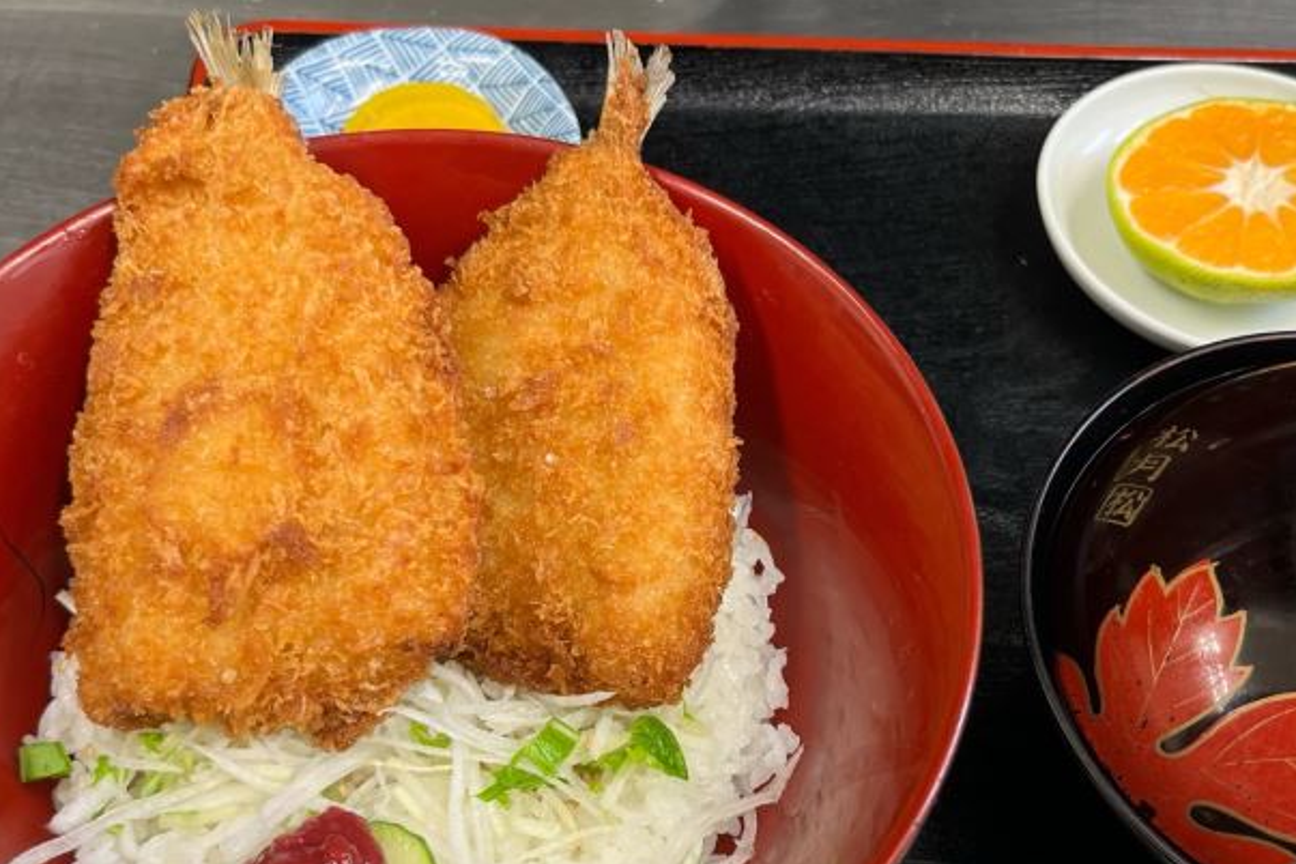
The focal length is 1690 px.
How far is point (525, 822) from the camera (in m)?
0.269
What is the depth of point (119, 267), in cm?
26.3
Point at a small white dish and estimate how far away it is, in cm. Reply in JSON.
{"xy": [1168, 306], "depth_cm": 35.9}
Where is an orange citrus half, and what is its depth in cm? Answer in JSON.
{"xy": [1256, 198], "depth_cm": 35.4}
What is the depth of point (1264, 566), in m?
0.252
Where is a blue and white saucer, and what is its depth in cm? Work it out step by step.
Pixel: (424, 61)
Opposite edges: (282, 72), (559, 87)
Size in pixels = √((559 - 282)² + (87 - 72)²) = 277 px
Actual size ≈ 6.0 cm
Distance = focal length · actual size / size in pixels = 1690 · 6.0 / 277 = 36.6 cm
